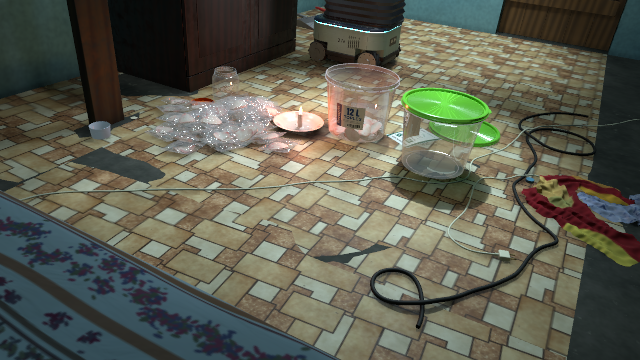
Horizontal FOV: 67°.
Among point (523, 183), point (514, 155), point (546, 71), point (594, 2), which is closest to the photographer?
point (523, 183)

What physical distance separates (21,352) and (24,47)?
6.152 feet

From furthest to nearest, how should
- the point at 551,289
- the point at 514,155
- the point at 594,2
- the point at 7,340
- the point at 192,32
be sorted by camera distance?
the point at 594,2, the point at 192,32, the point at 514,155, the point at 551,289, the point at 7,340

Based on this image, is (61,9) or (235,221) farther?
(61,9)

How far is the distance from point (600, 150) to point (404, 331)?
4.717 feet

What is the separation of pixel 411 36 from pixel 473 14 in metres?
0.65

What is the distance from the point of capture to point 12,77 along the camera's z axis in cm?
208.8

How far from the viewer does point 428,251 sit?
1368 mm

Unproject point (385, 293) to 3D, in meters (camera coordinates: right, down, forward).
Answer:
(0.163, 0.282, 1.209)

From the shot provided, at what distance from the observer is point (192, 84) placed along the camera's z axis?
89.76 inches

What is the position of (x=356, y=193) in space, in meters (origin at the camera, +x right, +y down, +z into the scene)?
(0.121, 0.045, 1.610)

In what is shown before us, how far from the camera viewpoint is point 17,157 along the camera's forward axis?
5.437ft

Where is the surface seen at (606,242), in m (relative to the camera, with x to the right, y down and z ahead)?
(0.856, 0.187, 1.455)

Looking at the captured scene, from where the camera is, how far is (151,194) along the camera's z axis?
59.80 inches

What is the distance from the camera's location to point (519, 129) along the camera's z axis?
2178 mm

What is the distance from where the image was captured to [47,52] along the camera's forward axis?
2.19m

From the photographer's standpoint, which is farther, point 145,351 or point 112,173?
point 112,173

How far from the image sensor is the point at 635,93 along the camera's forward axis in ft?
9.02

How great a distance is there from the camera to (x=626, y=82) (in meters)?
2.92

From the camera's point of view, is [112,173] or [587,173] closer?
[112,173]

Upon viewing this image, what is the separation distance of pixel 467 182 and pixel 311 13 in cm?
271.7

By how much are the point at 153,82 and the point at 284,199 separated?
120.4 centimetres

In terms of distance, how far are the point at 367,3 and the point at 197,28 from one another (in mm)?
934
